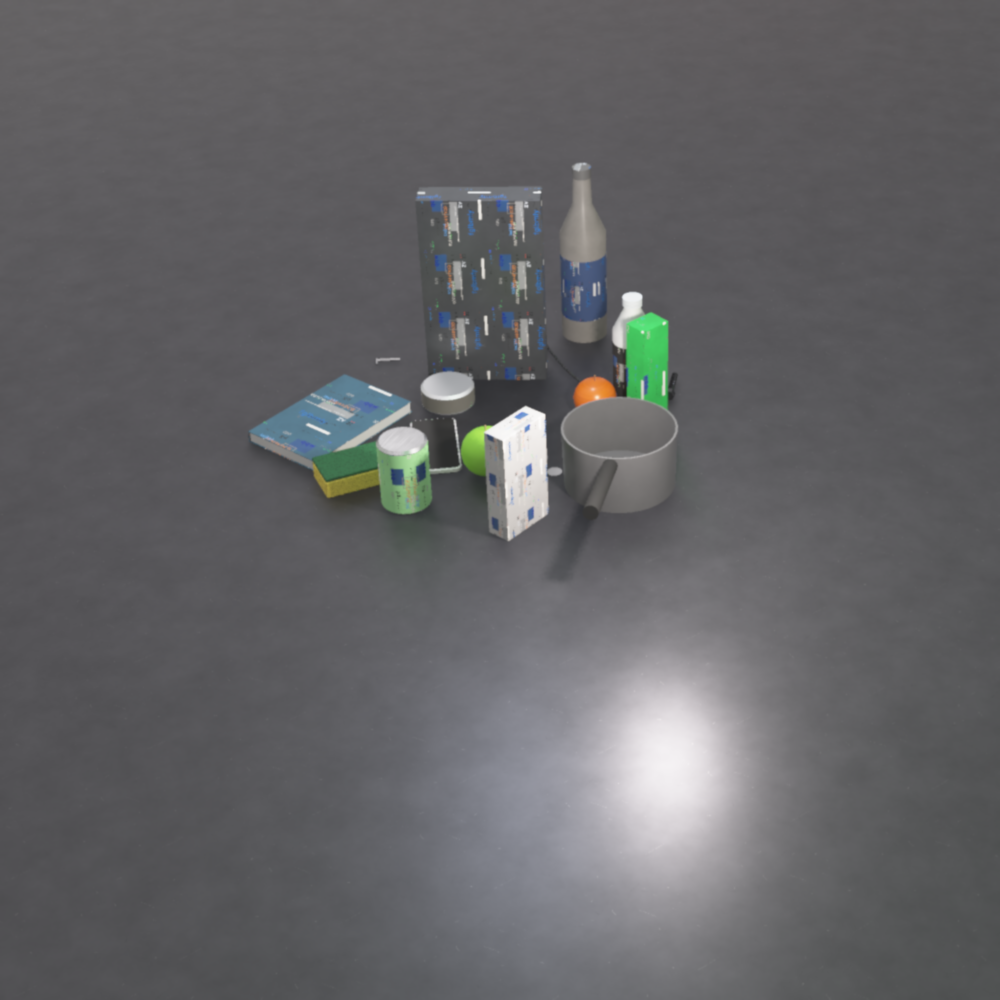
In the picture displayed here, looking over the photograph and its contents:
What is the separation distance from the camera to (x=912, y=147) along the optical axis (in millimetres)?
3655

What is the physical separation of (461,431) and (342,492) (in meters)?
0.24

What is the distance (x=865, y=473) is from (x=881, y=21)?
6.309ft

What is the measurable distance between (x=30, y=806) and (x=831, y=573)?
3.600 feet

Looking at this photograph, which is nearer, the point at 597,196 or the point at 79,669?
the point at 79,669

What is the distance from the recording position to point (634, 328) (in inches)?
107.28

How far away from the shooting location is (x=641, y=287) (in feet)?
10.54

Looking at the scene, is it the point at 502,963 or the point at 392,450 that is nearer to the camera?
the point at 502,963

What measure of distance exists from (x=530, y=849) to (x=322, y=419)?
0.98 meters

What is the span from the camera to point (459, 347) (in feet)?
9.65

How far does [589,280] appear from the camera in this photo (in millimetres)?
2993

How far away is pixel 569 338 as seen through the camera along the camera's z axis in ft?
10.06

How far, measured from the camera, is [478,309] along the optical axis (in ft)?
9.51

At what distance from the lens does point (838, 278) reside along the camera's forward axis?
320.8 centimetres

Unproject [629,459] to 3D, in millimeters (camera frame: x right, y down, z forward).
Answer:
(184, -57, 2586)

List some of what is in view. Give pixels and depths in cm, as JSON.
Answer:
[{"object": "phone", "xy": [441, 444], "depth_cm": 279.9}, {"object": "sponge", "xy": [347, 470], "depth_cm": 270.3}]

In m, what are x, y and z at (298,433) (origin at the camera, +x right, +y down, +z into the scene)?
(-0.312, -0.103, 2.824)

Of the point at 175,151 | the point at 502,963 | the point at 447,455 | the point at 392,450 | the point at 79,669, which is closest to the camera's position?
the point at 502,963
